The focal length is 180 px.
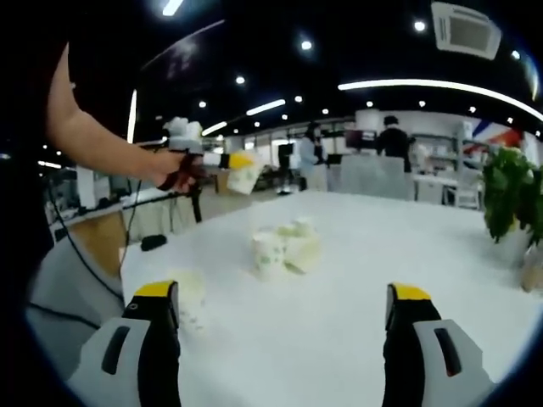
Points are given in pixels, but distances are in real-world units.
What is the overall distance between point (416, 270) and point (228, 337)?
1.256 feet

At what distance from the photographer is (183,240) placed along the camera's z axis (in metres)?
0.521

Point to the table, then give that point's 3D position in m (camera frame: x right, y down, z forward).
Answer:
(382,246), at (0.274, 0.108, 0.420)

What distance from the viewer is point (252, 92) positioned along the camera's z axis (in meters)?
3.794

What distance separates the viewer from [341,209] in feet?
2.544

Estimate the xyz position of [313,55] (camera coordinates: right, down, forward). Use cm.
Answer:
(58.2, -264.5, 229.0)

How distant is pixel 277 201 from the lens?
3.320ft

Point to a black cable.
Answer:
(77, 253)

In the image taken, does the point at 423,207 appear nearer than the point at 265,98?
Yes

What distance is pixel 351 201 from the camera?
0.928 metres

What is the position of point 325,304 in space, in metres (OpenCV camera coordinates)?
(0.073, 0.160, 0.253)

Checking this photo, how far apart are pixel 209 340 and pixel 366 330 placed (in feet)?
0.722

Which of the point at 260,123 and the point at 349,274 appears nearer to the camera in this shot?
the point at 349,274

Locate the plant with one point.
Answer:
[507, 199]

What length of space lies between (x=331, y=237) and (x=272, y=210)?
1.220 feet

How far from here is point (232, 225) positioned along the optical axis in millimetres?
647

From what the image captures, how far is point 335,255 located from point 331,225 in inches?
8.03

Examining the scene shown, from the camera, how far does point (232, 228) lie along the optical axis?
24.33 inches

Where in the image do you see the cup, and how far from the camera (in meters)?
(243,176), 0.360 meters

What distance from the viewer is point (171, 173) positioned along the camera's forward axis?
12.28 inches

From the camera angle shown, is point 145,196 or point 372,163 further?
point 372,163
